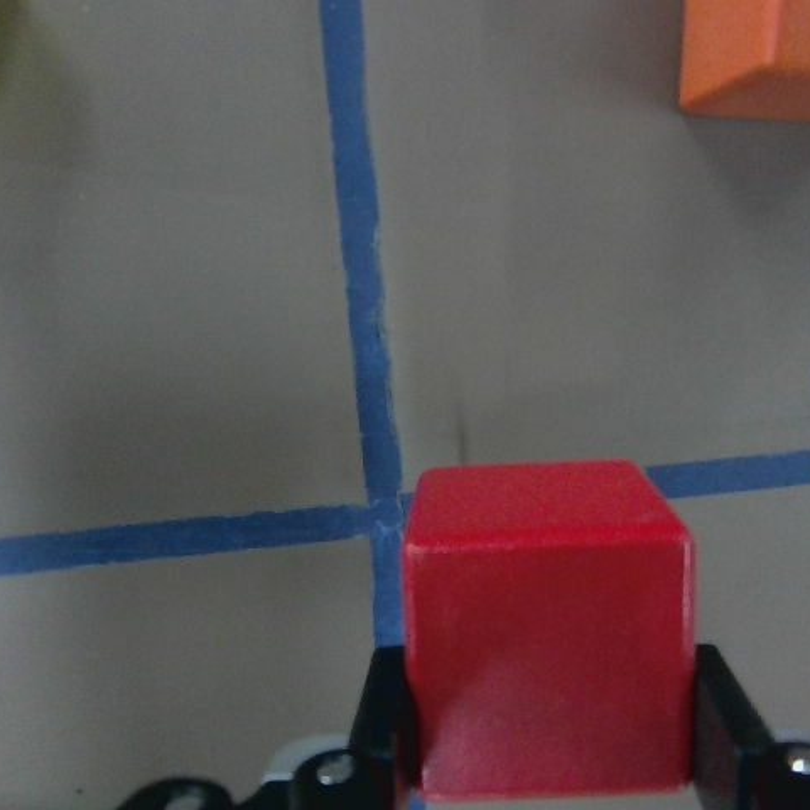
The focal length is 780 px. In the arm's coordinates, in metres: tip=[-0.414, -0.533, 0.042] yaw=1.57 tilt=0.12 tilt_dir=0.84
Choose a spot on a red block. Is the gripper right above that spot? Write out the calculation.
Red block: at (550, 572)
Spot straight below the gripper: (542, 688)
Gap right in the image ≈ -0.002 m
Gap up in the image ≈ 0.033 m
Image right, in the arm's axes = (cos(yaw), sin(yaw)) = (cos(1.57), sin(1.57)) = (0.001, 1.000)
Image up, in the arm's axes = (-sin(yaw), cos(yaw)) = (-1.000, 0.001)
Move = gap right · image right + gap up · image up = -0.002 · (0.001, 1.000) + 0.033 · (-1.000, 0.001) = (-0.033, -0.002) m
New position = tip + move = (-0.414, -0.533) + (-0.033, -0.002) = (-0.447, -0.535) m
Length of the move = √((-0.033)² + (-0.002)²) = 0.033 m
Lined up (within 0.02 m)? 0.033 ≥ 0.02, so no
